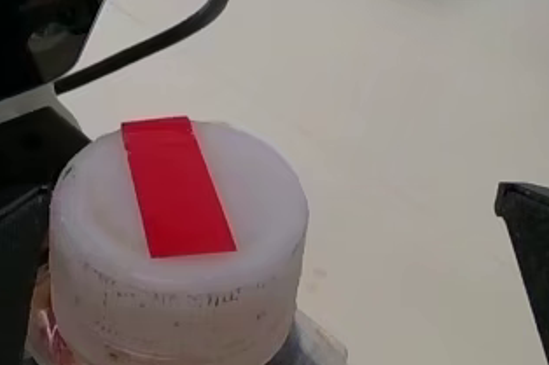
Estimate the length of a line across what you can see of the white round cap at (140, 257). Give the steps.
Physical size ≈ 3.7 cm
Opposite edges: (51, 254), (301, 263)
Size in pixels = sqrt((301 - 51)^2 + (263 - 254)^2) = 250 px
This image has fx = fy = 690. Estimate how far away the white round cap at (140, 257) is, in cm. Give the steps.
Distance from the camera = focal length * physical size / size in pixels = 690 * 3.7 / 250 = 10.2 cm
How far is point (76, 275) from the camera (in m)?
0.10
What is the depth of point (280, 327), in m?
0.10
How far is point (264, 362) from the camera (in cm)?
10.7
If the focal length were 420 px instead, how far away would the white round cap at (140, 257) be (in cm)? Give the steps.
Distance from the camera = focal length * physical size / size in pixels = 420 * 3.7 / 250 = 6.2 cm
